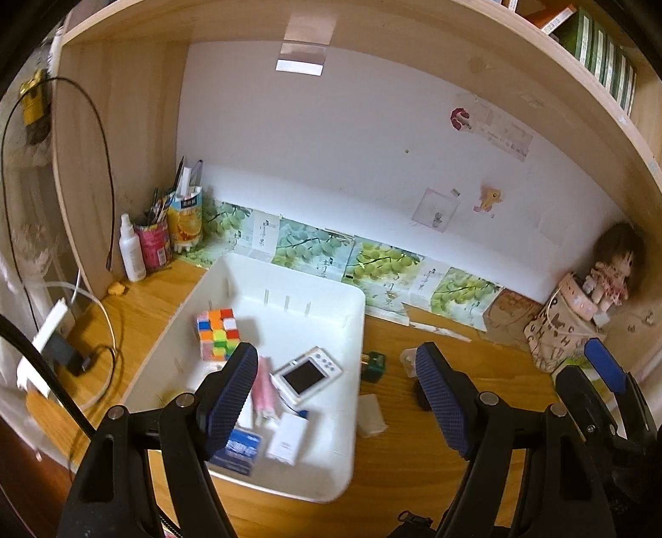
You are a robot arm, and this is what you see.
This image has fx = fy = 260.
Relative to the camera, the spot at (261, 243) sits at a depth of 21.7 inches.
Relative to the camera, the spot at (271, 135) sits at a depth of 16.5 inches.
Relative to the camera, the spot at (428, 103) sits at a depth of 13.5 inches.
